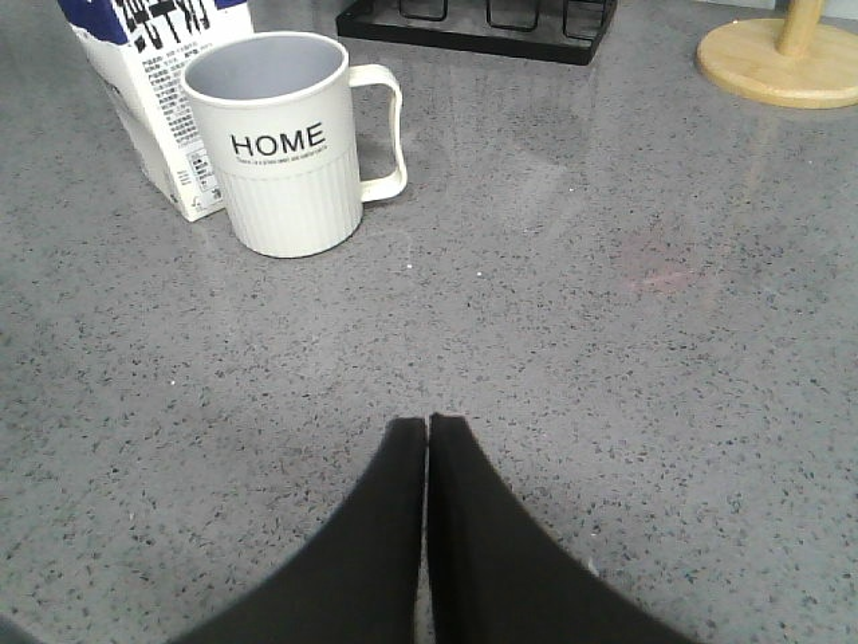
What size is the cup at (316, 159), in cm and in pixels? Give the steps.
Actual size ≈ 12.3 cm
Endpoints: (271, 32), (345, 239)
Apparent size = sqrt((345 - 271)^2 + (239 - 32)^2) = 220 px
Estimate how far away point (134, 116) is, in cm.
37.5
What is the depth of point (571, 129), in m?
0.470
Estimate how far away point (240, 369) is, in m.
0.322
